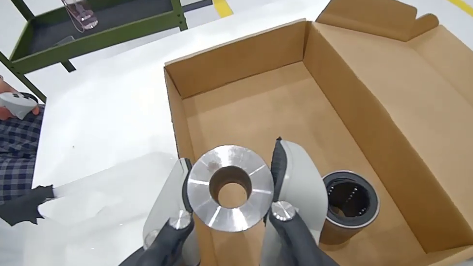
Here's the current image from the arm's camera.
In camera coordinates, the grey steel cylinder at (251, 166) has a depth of 0.111 m.
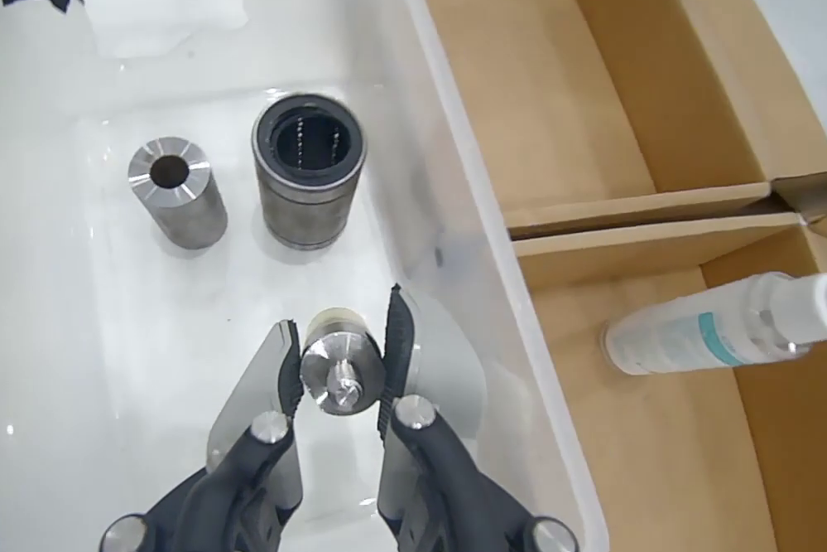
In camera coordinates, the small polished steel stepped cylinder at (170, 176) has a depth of 0.193 m.
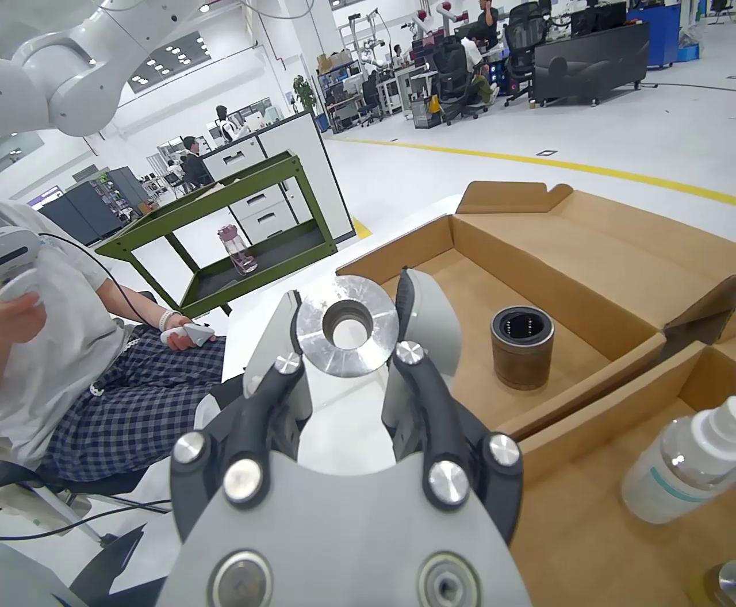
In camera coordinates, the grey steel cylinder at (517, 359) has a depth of 0.239 m.
